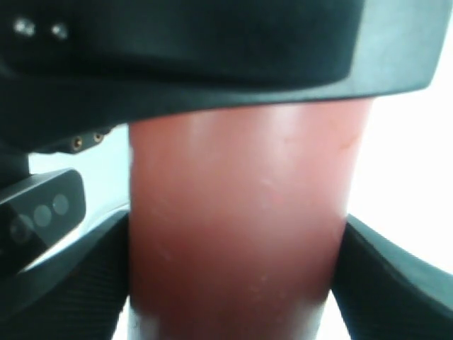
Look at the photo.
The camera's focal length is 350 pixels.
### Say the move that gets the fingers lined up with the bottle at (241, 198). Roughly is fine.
Move 1 mm to the right and 40 mm up.

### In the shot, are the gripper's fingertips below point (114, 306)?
No.

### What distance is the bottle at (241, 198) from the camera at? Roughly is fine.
That's 72 mm.

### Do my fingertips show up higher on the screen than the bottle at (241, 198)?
No.

